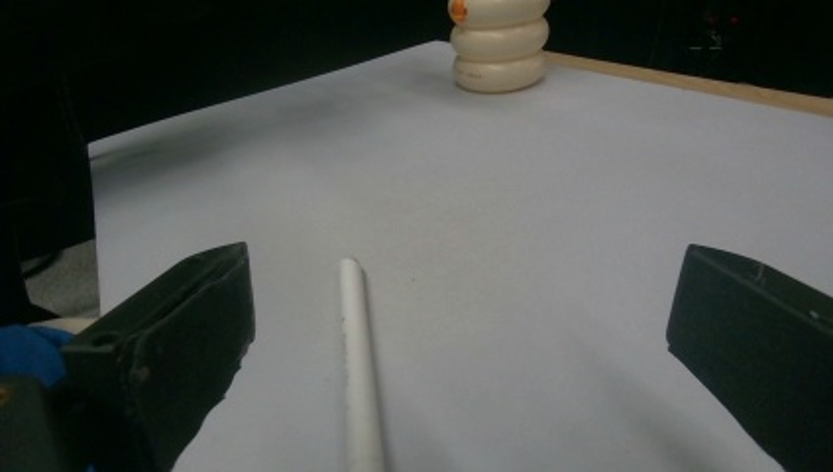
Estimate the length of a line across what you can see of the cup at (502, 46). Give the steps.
Physical span ≈ 9.3 cm
Opposite edges: (452, 46), (543, 46)
Span in the image = 543 - 452 = 91 px
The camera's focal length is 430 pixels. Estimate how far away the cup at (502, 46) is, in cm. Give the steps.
Distance from the camera = focal length · physical span / span in the image = 430 · 9.3 / 91 = 43.9 cm
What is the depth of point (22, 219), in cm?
37.4
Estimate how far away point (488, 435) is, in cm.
16.2
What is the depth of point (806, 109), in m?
0.370
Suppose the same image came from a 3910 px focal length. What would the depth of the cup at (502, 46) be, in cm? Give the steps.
Distance from the camera = focal length · physical span / span in the image = 3910 · 9.3 / 91 = 399.6 cm
